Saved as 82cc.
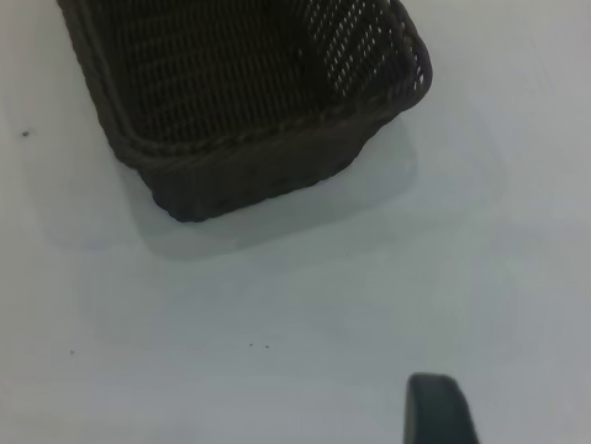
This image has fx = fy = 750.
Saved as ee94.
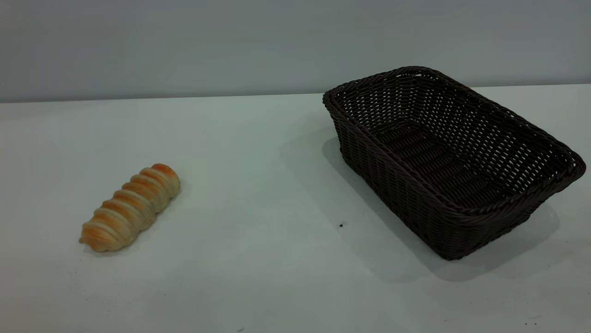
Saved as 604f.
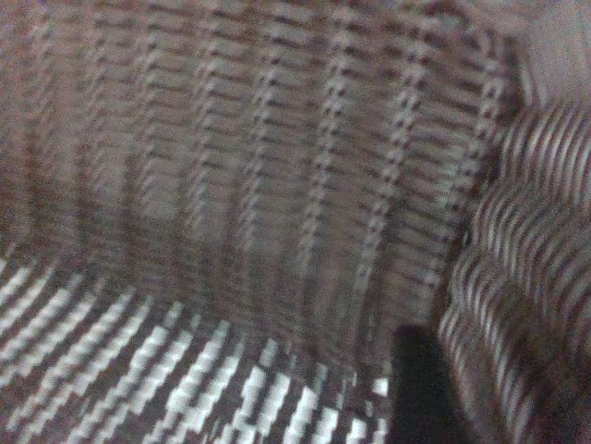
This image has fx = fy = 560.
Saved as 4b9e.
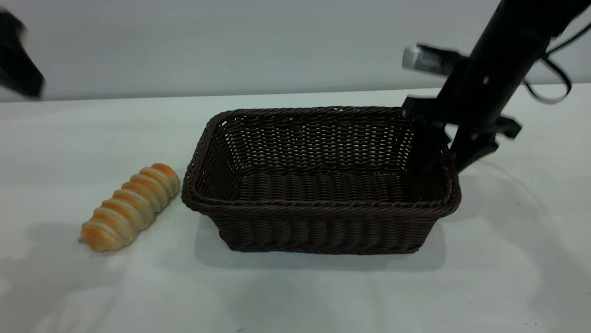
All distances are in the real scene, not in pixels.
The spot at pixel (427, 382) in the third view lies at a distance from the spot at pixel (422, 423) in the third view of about 1.3 centimetres.
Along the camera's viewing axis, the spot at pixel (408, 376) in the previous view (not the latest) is 10.2 centimetres out.
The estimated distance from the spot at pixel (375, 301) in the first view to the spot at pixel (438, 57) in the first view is 21.7 centimetres.
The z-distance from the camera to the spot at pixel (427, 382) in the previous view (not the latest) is 9.9 centimetres.
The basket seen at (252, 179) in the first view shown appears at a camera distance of 45.4 centimetres.
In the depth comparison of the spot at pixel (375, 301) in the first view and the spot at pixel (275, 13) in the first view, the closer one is the spot at pixel (375, 301) in the first view.
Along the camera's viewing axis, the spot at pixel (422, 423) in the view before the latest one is 8.7 centimetres out.
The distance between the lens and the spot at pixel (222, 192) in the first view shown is 45.5 centimetres.
